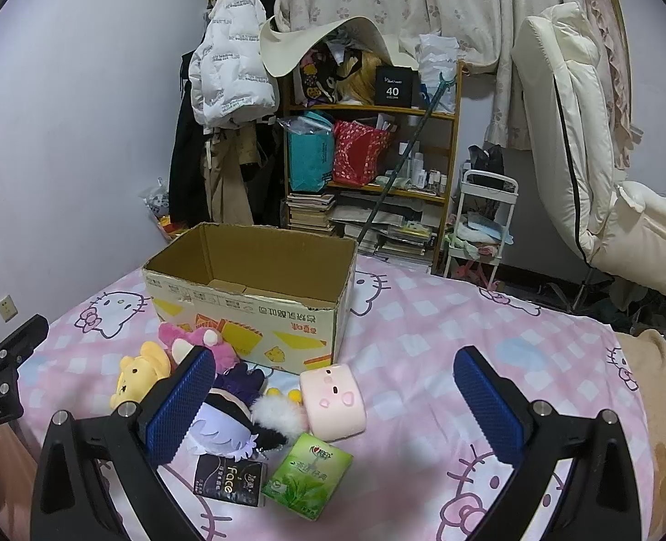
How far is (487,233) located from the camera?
900 millimetres

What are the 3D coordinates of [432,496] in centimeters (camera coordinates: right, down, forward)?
(9.2, 21.3, 19.0)

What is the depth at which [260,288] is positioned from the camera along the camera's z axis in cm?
44.6

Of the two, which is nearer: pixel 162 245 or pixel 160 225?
pixel 160 225

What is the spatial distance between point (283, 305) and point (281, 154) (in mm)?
1173

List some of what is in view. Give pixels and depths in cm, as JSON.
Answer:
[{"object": "open cardboard box", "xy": [250, 302], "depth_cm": 26.4}, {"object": "cluttered wooden shelf", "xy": [368, 154], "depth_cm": 103.1}, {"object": "yellow dog plush", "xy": [139, 372], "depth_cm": 23.8}, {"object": "white cart", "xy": [483, 228], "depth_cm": 92.3}, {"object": "green tissue pack", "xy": [308, 475], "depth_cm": 19.8}, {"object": "pale pink cylinder plush", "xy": [334, 397], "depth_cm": 23.9}]

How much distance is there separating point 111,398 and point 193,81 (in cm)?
105.7

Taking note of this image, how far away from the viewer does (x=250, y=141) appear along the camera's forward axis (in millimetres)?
1125

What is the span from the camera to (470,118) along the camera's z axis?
1.019 meters

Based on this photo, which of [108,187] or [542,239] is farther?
[542,239]

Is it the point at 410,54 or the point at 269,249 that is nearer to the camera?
the point at 269,249

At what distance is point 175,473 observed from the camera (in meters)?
0.193

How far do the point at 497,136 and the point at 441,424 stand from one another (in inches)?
43.89

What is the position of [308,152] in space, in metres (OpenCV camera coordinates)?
(-0.097, -0.464, 1.040)

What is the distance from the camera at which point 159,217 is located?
3.658ft

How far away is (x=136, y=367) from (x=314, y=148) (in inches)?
39.00

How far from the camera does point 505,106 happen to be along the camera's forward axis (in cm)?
84.2

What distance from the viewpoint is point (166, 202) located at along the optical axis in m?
1.098
